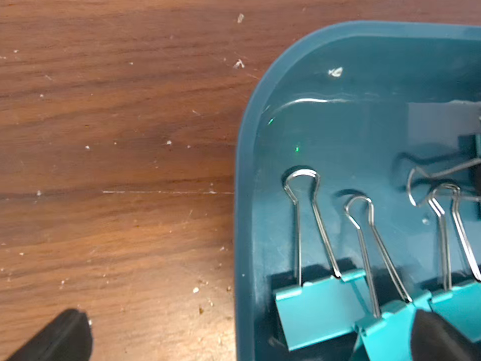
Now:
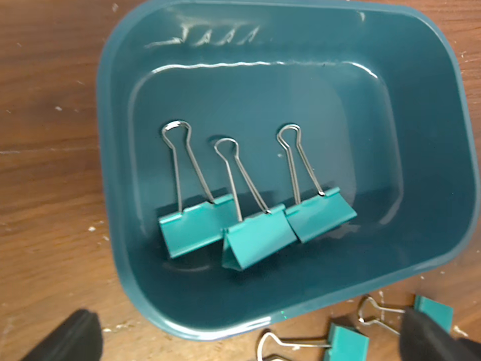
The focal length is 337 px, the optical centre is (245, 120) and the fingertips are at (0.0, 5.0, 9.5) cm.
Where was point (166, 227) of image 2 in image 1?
[282, 305]
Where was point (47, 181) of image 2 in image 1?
[152, 228]
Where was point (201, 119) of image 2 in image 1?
[331, 167]
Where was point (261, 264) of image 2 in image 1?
out of view
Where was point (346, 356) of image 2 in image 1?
out of view
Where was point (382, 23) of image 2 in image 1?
out of view
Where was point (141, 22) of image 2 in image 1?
[302, 58]
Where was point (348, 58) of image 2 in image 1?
out of view
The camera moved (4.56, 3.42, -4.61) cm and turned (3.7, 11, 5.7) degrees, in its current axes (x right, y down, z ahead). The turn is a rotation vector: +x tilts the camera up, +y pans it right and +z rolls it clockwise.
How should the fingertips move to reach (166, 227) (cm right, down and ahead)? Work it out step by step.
Match in image 1: (282, 305)
Lens distortion: small
Without the rotation = (282, 305) rotated by (-3.7, -11, -5.7) degrees = (237, 331)
Parallax in y = 331 - 227 = 104 px
Pixels from centre = 331 - 120 = 211 px
Depth = (focal length * move down - pixels from centre * move ahead) / parallax = (337 * 3.42 - 211 * (-4.61)) / 104 = (1152.54 - (-972.71)) / 104 = 2125.25 / 104 = 20.4 cm
Right of the camera ~ -4.8 cm
Down from the camera ~ 6.0 cm
From the fingertips = (right, down, depth) - fingertips = (-4.8, 6.0, 20.4) - (0.0, 5.0, 9.5) = (-4.8, 1.0, 10.9) cm
If I closed now, would that point be between the fingertips? no
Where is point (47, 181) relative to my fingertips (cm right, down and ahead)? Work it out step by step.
Match in image 1: (152, 228)
Lens distortion: small
Without the rotation = (152, 228) rotated by (-3.7, -11, -5.7) degrees = (88, 275)
Parallax in y = 275 - 181 = 94 px
Pixels from centre = 275 - 120 = 155 px
Depth = (focal length * move down - pixels from centre * move ahead) / parallax = (337 * 3.42 - 155 * (-4.61)) / 94 = (1152.54 - (-714.55)) / 94 = 1867.09 / 94 = 19.9 cm
Right of the camera ~ -11.7 cm
Down from the camera ~ 3.3 cm
From the fingertips = (right, down, depth) - fingertips = (-11.7, 3.3, 19.9) - (0.0, 5.0, 9.5) = (-11.7, -1.7, 10.4) cm
If I closed now, would that point be between the fingertips? no
